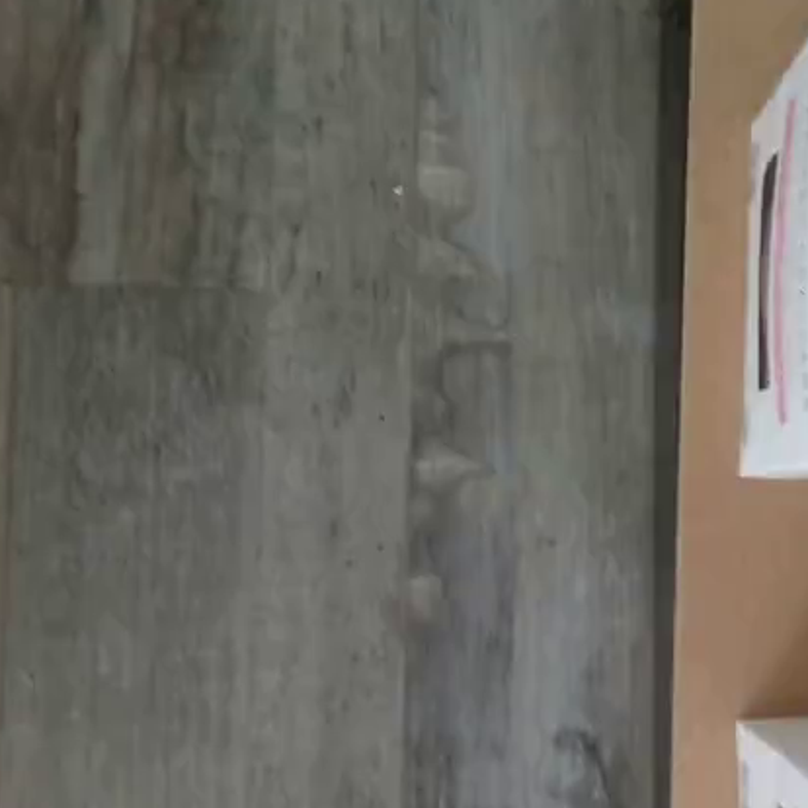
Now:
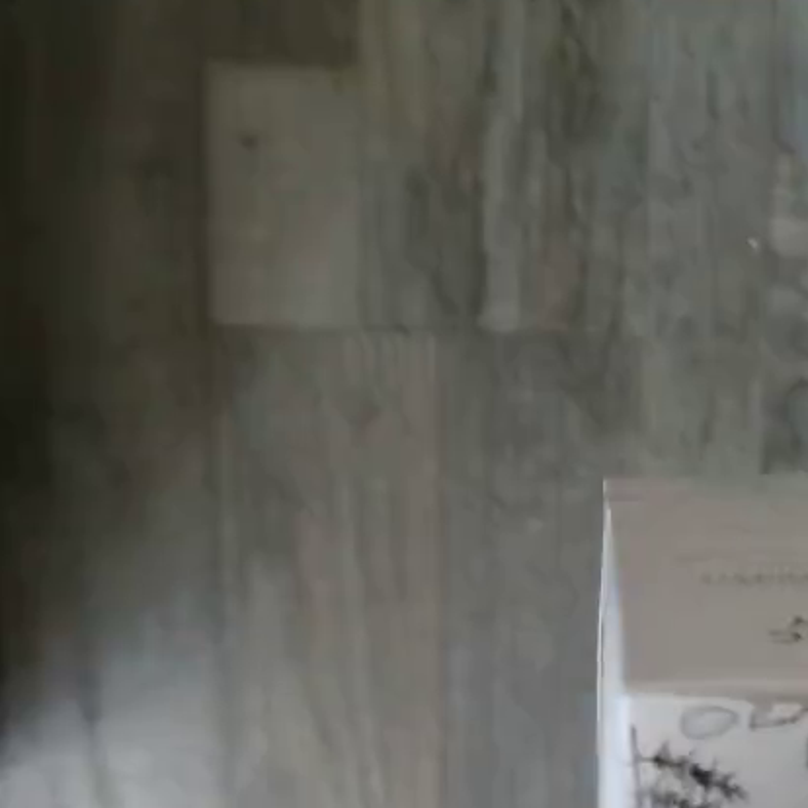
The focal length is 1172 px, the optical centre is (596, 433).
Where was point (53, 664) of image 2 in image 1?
out of view
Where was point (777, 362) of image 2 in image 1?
[428, 323]
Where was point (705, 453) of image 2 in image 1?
[342, 429]
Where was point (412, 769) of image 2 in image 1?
out of view
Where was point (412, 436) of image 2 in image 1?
out of view
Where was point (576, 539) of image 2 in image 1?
[181, 532]
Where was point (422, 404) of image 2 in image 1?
out of view
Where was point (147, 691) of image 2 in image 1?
out of view
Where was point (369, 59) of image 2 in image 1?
out of view
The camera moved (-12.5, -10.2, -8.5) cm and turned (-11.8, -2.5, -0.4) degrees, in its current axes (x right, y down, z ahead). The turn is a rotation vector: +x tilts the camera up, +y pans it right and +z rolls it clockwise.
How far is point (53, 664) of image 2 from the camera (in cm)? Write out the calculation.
Same point in image 1: out of view, so can't triangulate
Estimated depth ≈ 51.8 cm
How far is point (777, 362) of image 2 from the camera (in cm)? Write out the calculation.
Same point in image 1: (428, 323)
Lens distortion: small
With the camera's turn undone = (428, 323) rotated by (11.8, 2.5, 0.4) degrees = (476, 71)
Disparity in x = 476 - 777 = -301 px
Pixels from centre = 476 - 596 = -120 px
Depth = (focal length · move right - pixels from centre · move ahead) / disparity = (1172 · (-12.5) - (-120) · (-8.5)) / (-301) = (-14650 - 1020) / (-301) = -15670 / (-301) = 52.1 cm
